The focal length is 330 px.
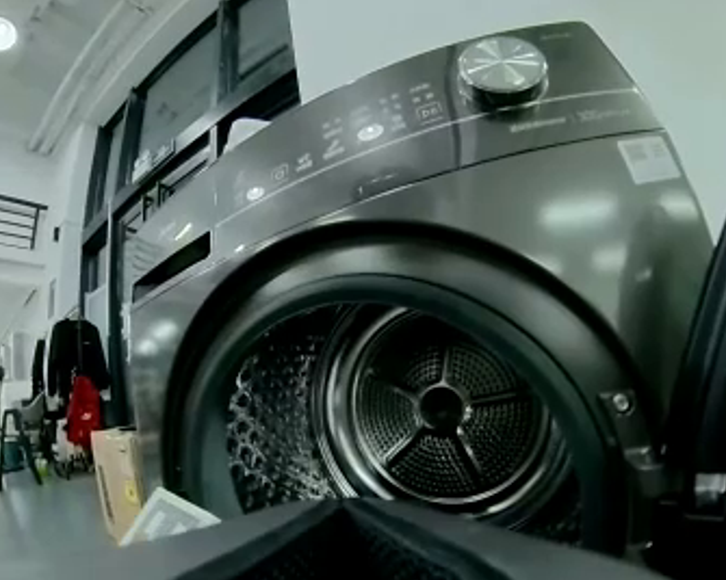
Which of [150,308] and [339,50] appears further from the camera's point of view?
[339,50]

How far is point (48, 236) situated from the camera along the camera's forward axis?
11.352 ft

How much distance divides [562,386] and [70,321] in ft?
11.578

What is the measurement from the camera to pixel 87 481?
1.784 meters

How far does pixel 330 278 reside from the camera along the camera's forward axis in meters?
0.263

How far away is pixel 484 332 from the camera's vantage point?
0.213m

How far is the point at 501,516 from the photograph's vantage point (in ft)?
1.717

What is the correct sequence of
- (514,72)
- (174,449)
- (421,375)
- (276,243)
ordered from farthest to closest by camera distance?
(421,375) → (174,449) → (276,243) → (514,72)

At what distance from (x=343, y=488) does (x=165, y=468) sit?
468 millimetres

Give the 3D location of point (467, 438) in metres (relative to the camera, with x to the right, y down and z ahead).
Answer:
(0.221, 0.304, 0.621)

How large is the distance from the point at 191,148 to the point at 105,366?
85.23 inches

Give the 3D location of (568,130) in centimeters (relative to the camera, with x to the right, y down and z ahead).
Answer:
(14.0, -11.2, 19.9)

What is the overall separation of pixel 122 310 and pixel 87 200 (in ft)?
6.993

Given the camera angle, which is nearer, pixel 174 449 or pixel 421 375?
pixel 174 449

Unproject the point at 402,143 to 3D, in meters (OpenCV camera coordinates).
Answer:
(0.030, -0.111, 0.242)

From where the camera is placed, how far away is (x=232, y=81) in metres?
2.629

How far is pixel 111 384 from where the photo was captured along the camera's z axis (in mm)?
2568

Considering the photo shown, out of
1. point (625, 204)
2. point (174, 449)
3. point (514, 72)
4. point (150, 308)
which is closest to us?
point (625, 204)

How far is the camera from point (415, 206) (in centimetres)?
22.8

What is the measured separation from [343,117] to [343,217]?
0.313 feet

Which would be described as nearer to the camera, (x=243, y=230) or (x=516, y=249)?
(x=516, y=249)

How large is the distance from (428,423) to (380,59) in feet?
4.995

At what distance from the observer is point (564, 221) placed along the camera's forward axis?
19.0 centimetres
